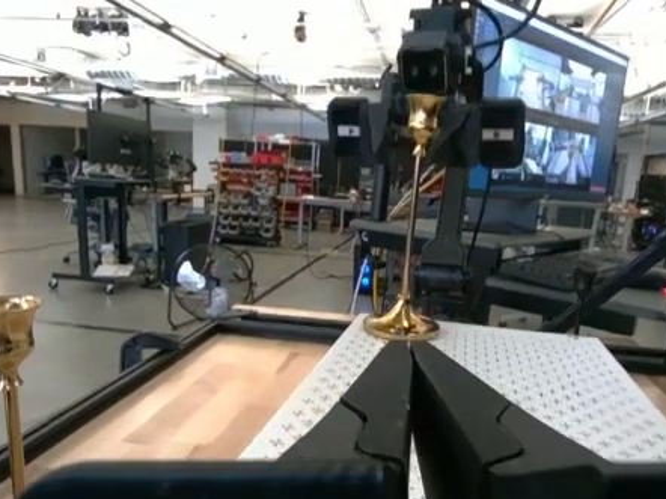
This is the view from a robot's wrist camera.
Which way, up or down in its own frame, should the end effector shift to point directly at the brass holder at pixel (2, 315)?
Move down.
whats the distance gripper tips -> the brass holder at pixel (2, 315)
Estimated at 23.8 cm.
